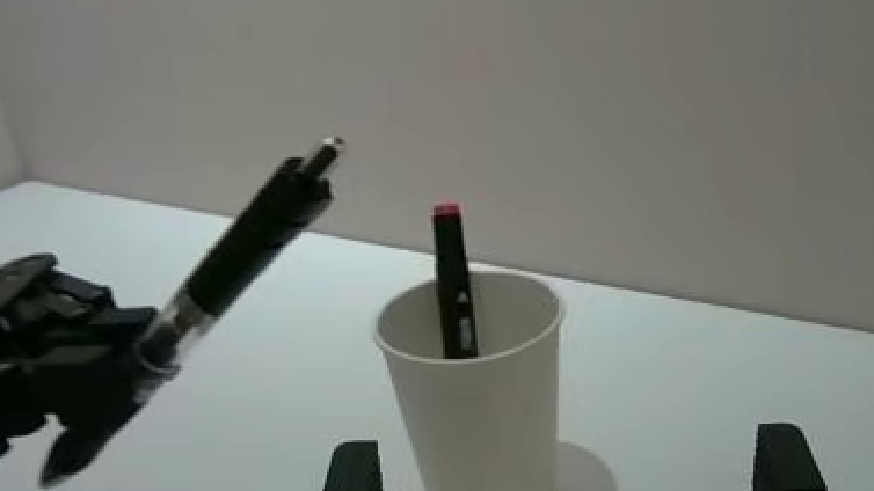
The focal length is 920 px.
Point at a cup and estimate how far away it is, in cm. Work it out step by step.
Location: (481, 413)
Endpoints: (402, 409), (555, 409)
Size in pixels = 555 - 402 = 153 px
Real size ~ 7.0 cm
Distance from the camera = focal length * real size / size in pixels = 920 * 7.0 / 153 = 42.1 cm
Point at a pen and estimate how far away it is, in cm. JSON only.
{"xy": [453, 279], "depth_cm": 44.9}
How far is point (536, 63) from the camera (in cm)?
63.6
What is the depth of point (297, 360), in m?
0.617
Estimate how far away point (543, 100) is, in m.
0.644
